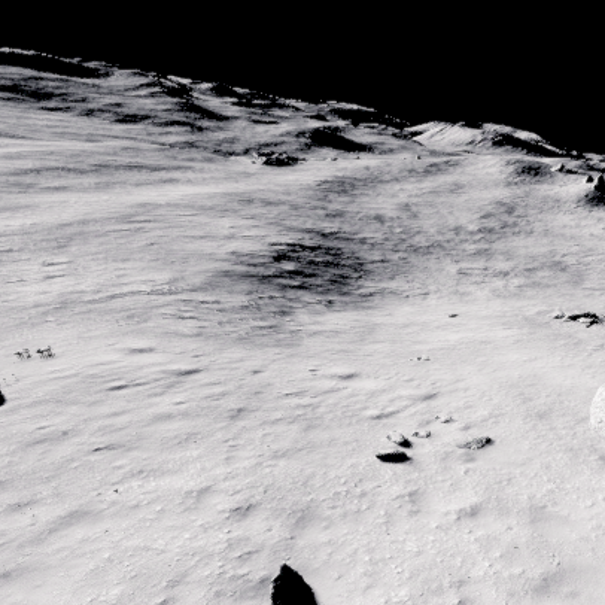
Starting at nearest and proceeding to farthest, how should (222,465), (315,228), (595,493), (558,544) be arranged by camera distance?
(558,544) < (595,493) < (222,465) < (315,228)

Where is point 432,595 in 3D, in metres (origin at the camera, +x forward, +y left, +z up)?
(6.30, -1.87, -4.20)

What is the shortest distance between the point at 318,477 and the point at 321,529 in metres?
1.76

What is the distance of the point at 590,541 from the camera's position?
7079 millimetres

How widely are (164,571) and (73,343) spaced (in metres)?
14.5

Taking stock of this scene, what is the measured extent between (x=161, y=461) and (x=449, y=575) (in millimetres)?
6587

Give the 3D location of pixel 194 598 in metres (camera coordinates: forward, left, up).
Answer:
(6.57, 1.53, -4.24)

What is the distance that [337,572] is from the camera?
22.6 feet

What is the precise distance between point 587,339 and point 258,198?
184ft

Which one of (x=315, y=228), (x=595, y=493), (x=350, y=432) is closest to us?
(x=595, y=493)

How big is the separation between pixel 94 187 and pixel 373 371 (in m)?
70.7

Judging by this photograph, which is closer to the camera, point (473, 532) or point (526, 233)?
point (473, 532)

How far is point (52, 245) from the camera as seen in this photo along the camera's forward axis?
37.9 meters

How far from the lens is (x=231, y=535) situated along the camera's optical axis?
7971 millimetres

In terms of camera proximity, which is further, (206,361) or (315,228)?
(315,228)

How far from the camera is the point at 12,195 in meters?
65.0

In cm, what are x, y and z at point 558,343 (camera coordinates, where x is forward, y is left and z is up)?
(2135, -1203, -196)

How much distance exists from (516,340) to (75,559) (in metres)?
20.7

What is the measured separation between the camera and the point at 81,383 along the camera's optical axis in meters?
15.1

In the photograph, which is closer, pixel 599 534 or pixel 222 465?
pixel 599 534

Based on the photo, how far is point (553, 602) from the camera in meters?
5.92

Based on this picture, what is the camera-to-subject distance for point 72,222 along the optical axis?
4539 centimetres

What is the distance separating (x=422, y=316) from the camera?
2941cm
